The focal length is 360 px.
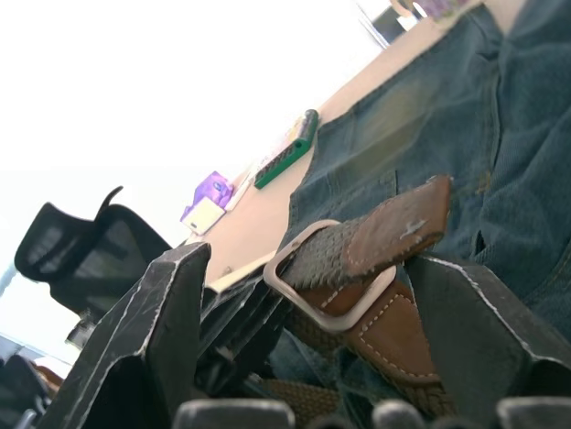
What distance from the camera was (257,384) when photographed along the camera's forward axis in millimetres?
162

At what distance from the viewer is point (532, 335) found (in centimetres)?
6.1

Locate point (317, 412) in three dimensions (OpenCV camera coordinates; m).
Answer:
(0.017, 0.104, 0.189)

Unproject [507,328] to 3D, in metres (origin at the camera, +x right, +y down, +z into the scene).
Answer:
(0.039, 0.020, 0.062)

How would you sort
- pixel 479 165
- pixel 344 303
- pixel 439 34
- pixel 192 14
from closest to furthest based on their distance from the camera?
pixel 344 303 < pixel 479 165 < pixel 439 34 < pixel 192 14

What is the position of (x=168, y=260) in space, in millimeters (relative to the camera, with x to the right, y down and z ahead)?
(-27, 11, 83)

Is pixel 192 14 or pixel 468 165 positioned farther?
pixel 192 14

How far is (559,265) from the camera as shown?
15.6 centimetres

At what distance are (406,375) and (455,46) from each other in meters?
0.359

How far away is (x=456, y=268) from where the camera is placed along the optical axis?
0.077 meters

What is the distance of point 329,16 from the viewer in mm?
760

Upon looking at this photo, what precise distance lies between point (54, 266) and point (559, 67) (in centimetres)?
124.3

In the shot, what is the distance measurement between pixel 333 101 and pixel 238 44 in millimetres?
357

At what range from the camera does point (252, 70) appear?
891mm

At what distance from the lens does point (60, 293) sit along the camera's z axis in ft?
3.713

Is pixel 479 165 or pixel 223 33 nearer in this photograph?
pixel 479 165

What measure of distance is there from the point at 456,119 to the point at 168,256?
0.271 metres

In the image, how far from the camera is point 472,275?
0.074 metres

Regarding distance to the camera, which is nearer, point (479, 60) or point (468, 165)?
point (468, 165)

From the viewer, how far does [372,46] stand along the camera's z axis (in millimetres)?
767

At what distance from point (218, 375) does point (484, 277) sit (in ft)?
0.361

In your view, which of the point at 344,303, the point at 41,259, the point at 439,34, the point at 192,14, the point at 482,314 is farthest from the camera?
the point at 41,259

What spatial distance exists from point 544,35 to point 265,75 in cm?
71.2
